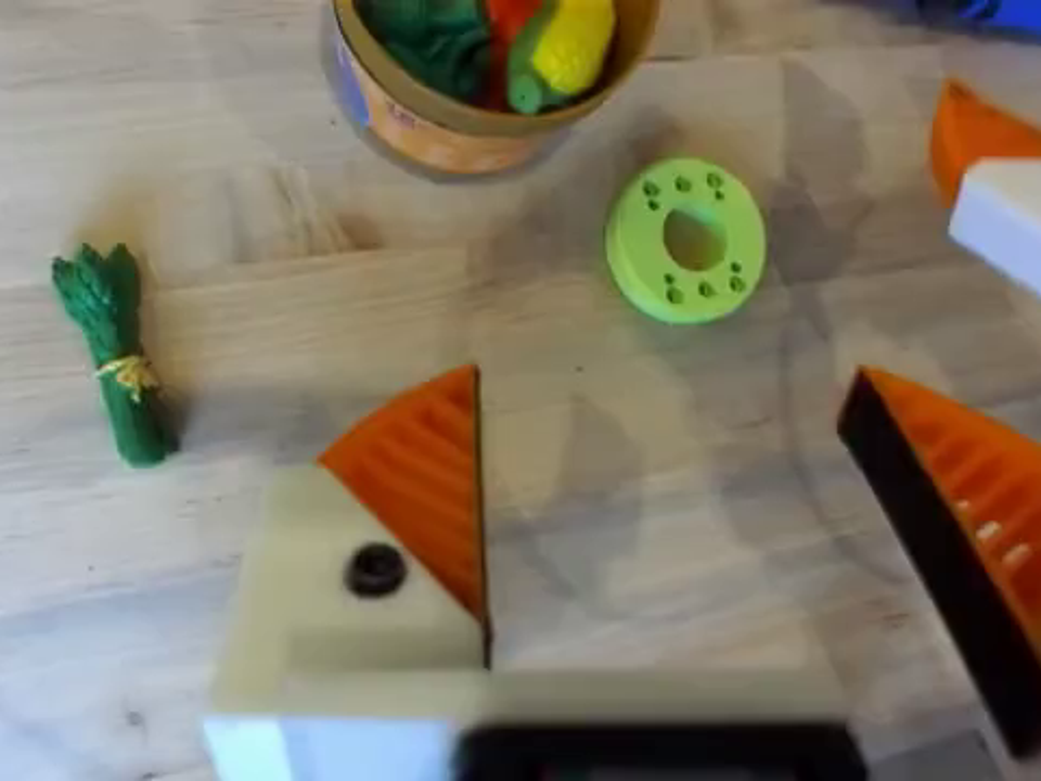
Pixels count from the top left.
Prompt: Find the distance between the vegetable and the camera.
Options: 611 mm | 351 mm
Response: 351 mm

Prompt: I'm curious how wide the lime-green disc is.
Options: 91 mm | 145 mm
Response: 91 mm

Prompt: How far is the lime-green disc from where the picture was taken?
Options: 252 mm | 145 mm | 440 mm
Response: 440 mm

